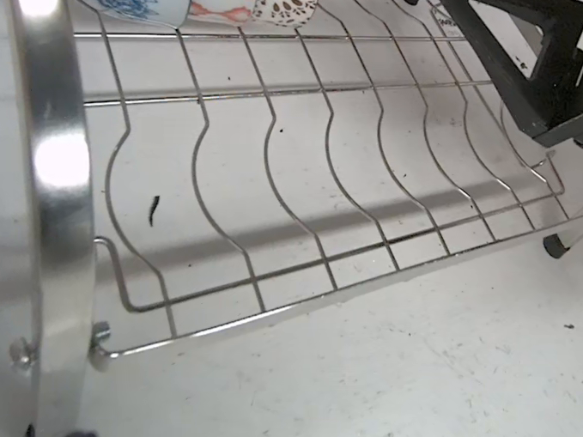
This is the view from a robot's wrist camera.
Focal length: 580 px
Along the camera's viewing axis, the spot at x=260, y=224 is 31 cm out.
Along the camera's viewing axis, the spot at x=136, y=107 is 32 cm out.
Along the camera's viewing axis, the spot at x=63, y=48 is 14 cm out.
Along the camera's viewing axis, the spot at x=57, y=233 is 14 cm out.
